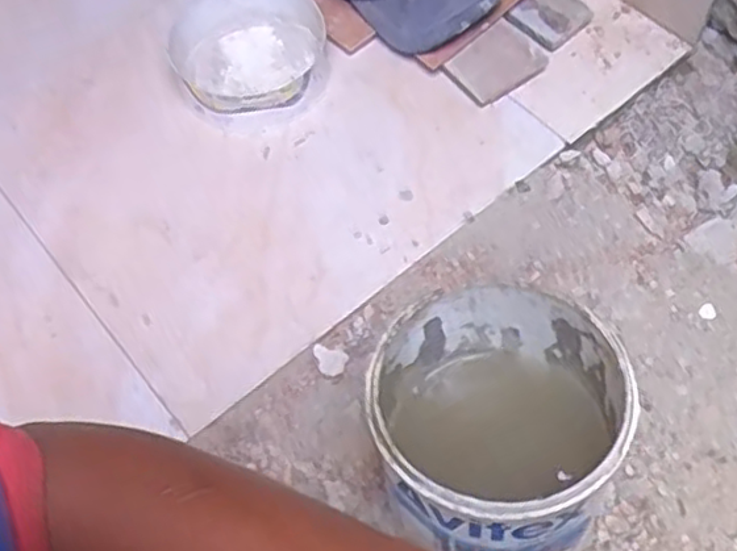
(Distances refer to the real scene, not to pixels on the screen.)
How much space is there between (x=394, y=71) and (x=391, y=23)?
53mm

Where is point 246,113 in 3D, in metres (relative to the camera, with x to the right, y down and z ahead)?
(-0.130, -0.174, 0.889)

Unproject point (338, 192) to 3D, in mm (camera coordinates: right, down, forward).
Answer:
(-30, -84, 838)

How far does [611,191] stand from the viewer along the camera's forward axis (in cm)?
84.3

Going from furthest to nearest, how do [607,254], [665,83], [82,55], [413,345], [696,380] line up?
[82,55], [665,83], [607,254], [696,380], [413,345]

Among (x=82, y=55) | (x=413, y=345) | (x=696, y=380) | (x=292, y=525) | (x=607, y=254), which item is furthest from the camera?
(x=82, y=55)

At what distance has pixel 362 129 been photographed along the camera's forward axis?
87.1 cm

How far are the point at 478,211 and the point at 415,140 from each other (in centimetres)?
10.2

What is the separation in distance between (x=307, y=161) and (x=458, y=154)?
0.159 m

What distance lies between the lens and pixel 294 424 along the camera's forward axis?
0.768 metres

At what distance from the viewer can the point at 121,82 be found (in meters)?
0.982

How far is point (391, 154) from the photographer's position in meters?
0.855

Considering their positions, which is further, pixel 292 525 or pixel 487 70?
pixel 487 70

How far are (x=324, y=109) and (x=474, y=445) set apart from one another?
380mm

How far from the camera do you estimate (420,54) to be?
0.910 metres

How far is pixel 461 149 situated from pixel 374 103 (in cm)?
10.6

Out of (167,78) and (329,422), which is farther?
(167,78)

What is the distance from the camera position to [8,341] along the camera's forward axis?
0.807m

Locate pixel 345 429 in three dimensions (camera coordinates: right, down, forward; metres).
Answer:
(-0.021, 0.141, 0.758)

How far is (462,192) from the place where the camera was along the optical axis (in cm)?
84.4

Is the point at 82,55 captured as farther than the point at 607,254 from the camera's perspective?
Yes

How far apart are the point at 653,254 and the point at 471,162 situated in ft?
0.673

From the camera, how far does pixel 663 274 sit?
0.805 metres
